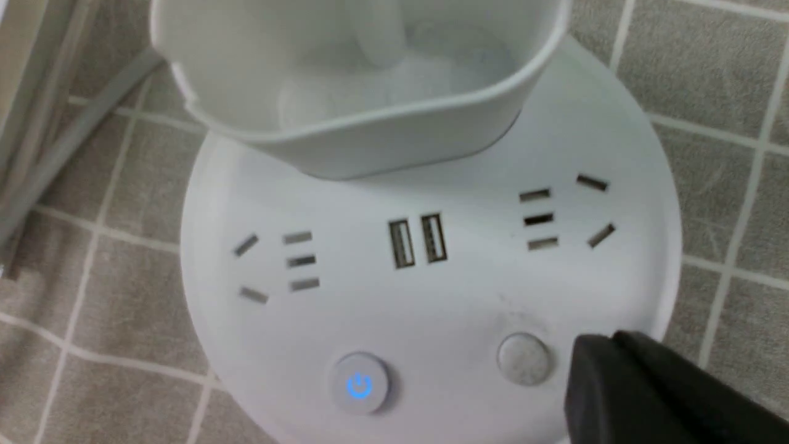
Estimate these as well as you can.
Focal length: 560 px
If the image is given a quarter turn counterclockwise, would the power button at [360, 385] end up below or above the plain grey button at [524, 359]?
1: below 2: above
1
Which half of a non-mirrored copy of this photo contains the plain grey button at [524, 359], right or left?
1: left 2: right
2
